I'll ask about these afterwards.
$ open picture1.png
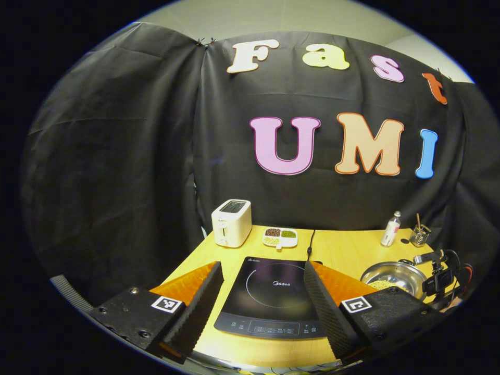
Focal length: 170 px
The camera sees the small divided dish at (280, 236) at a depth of 723mm.
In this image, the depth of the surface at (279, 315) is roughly 274mm.
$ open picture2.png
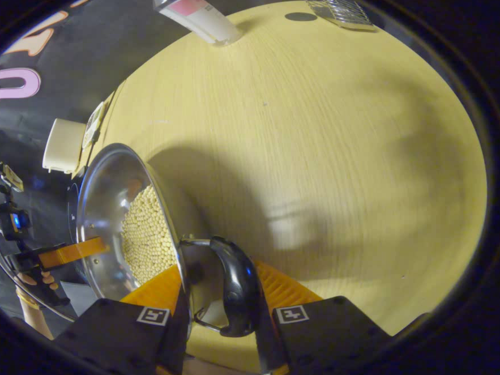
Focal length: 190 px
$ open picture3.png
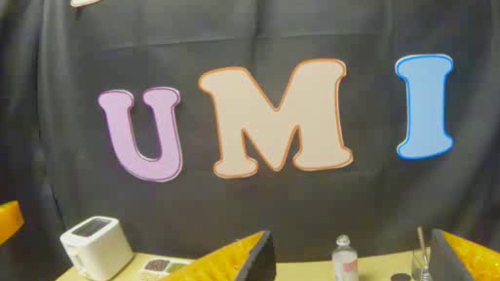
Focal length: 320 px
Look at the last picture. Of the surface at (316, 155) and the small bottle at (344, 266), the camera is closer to the small bottle at (344, 266).
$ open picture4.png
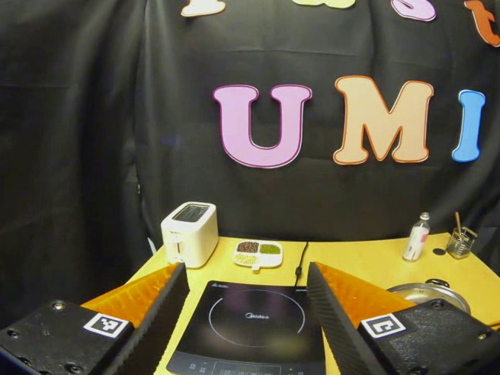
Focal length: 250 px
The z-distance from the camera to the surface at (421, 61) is 594mm.
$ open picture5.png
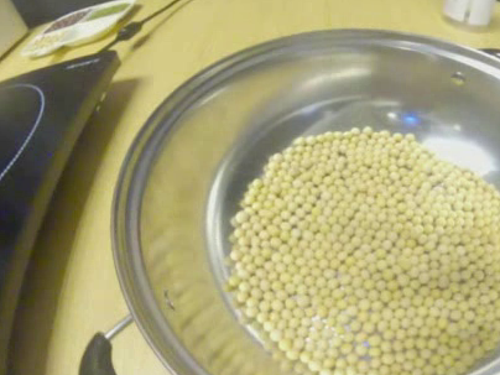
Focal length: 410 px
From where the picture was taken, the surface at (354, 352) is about 163mm away.
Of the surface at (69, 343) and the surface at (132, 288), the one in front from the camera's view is the surface at (132, 288).
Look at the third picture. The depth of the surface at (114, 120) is 932mm.
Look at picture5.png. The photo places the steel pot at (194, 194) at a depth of 215mm.
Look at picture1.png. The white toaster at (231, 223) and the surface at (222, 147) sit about 448mm from each other.
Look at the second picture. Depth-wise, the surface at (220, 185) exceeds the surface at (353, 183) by 51mm.
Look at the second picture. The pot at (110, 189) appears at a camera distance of 206mm.
